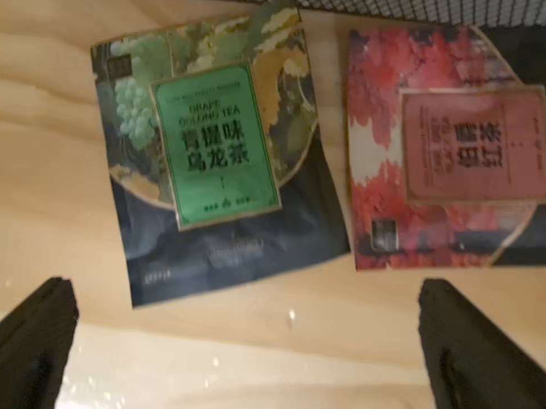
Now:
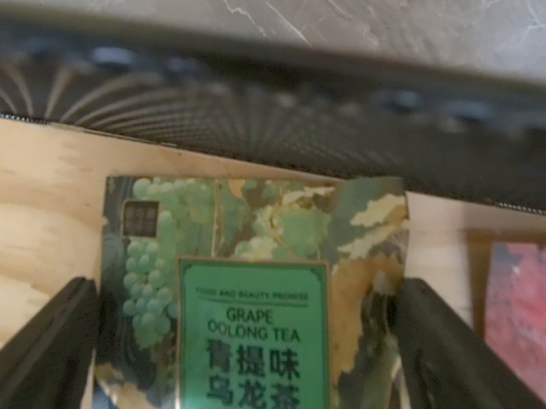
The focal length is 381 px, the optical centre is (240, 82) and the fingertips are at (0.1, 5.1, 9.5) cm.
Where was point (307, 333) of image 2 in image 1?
[243, 106]
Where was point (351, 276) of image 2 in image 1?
[266, 63]
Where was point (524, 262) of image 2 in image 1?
[370, 41]
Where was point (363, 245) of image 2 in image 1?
[271, 42]
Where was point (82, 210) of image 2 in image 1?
[77, 34]
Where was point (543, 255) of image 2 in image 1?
[382, 34]
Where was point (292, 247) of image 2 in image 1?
[224, 56]
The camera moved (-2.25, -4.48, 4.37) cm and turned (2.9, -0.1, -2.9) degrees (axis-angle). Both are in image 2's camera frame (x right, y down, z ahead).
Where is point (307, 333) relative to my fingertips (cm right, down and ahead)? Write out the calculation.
Match in image 1: (243, 106)
Lens distortion: small
Without the rotation = (243, 106) rotated by (-2.9, 0.1, 2.9) degrees = (242, 126)
Shift in y = 126 - 333 = -207 px
Pixels from centre = 126 - 82 = 44 px
Depth = (focal length * move down - pixels from centre * move ahead) / shift = (381 * (-4.48) - 44 * 4.37) / (-207) = (-1706.88 - 192.28) / (-207) = -1899.16 / (-207) = 9.2 cm
Right of the camera ~ 1.6 cm
Down from the camera ~ 5.7 cm
From the fingertips = (right, down, depth) - fingertips = (1.6, 5.7, 9.2) - (0.1, 5.1, 9.5) = (1.5, 0.6, -0.3) cm
Between the fingers? yes
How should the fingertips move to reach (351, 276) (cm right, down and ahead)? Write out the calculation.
Match in image 1: (266, 63)
Lens distortion: small
Without the rotation = (266, 63) rotated by (-2.9, 0.1, 2.9) degrees = (267, 84)
Shift in y = 84 - 276 = -192 px
Pixels from centre = 84 - 82 = 2 px
Depth = (focal length * move down - pixels from centre * move ahead) / shift = (381 * (-4.48) - 2 * 4.37) / (-192) = (-1706.88 - 8.74) / (-192) = -1715.62 / (-192) = 8.9 cm
Right of the camera ~ 2.6 cm
Down from the camera ~ 4.3 cm
From the fingertips = (right, down, depth) - fingertips = (2.6, 4.3, 8.9) - (0.1, 5.1, 9.5) = (2.5, -0.8, -0.6) cm
Between the fingers? maybe
